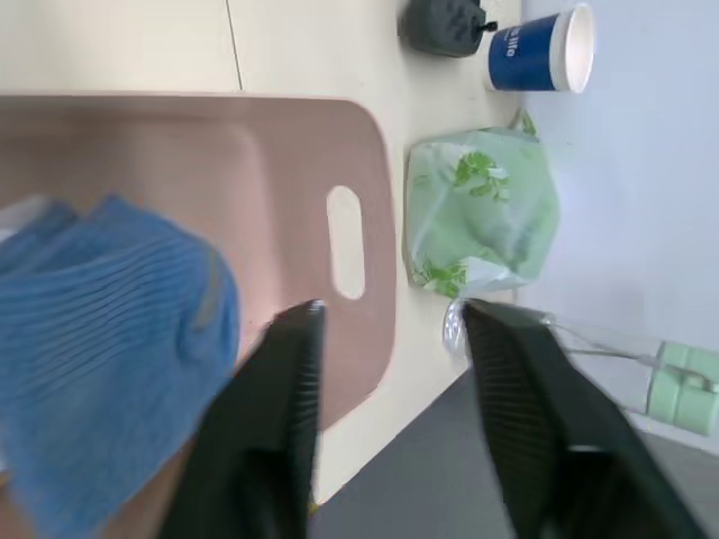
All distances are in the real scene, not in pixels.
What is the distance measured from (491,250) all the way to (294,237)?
212 millimetres

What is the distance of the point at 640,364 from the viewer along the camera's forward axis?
1.311 feet

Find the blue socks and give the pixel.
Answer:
(101, 371)

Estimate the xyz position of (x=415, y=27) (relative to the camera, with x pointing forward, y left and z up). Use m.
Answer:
(0.369, -0.049, 0.204)

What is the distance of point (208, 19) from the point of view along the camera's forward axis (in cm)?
24.6

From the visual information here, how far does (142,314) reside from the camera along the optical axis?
15.4cm

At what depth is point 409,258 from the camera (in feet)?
1.444

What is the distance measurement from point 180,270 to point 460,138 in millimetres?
319

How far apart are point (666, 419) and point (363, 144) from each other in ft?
1.250

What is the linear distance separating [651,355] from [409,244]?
24.6cm

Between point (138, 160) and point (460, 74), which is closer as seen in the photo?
point (138, 160)

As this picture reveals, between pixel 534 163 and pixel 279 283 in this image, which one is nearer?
pixel 279 283

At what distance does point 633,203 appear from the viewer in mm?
532

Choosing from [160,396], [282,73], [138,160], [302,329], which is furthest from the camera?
[282,73]

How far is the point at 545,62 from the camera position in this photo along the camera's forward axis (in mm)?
432

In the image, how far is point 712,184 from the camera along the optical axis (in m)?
0.477

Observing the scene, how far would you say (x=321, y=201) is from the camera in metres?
0.285

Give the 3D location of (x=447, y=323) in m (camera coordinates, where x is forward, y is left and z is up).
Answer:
(0.536, -0.109, -0.069)
